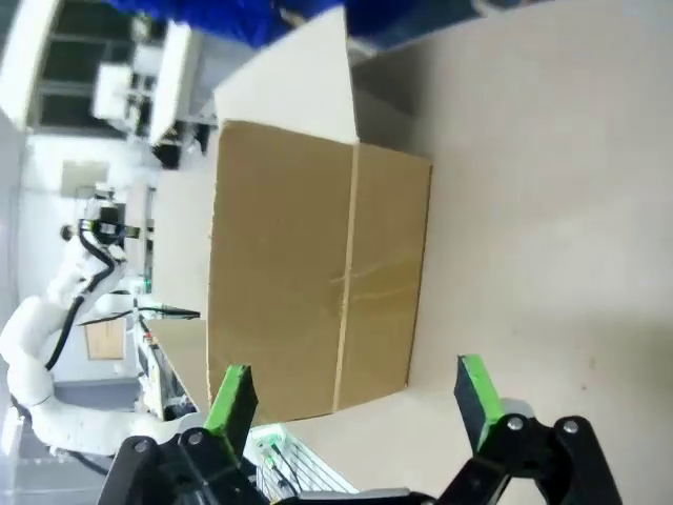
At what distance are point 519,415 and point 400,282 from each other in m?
0.274

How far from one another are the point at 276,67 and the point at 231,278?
0.258m

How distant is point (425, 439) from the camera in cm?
38.6

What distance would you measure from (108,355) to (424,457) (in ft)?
10.037

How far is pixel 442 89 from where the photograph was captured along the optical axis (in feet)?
1.186

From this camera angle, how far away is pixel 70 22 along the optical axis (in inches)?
156.26

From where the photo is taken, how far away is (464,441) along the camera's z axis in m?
0.345

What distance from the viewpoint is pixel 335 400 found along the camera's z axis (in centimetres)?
34.0

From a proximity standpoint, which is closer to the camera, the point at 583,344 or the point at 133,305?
the point at 583,344

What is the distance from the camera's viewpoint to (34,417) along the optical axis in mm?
612

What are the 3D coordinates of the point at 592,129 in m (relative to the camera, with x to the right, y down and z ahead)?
(0.202, -0.105, 0.242)

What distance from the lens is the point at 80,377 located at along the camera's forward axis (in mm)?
4277

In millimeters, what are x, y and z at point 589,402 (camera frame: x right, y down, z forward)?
(202, 112, 244)

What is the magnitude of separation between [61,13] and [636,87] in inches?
270.56

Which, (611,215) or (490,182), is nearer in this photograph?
(611,215)

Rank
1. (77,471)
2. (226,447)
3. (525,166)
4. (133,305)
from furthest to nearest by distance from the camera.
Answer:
(77,471) → (133,305) → (525,166) → (226,447)

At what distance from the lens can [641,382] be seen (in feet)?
0.688

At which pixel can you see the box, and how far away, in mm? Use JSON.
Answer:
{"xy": [304, 274], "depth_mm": 306}
